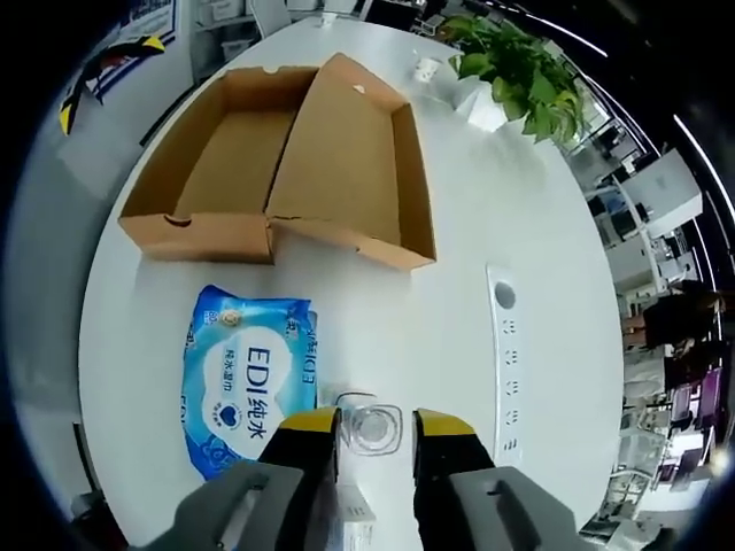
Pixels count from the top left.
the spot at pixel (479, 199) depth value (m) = 0.353
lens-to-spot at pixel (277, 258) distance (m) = 0.234
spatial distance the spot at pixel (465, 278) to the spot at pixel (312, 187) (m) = 0.213
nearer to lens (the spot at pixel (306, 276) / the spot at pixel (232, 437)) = spot at pixel (232, 437)
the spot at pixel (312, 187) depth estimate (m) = 0.186
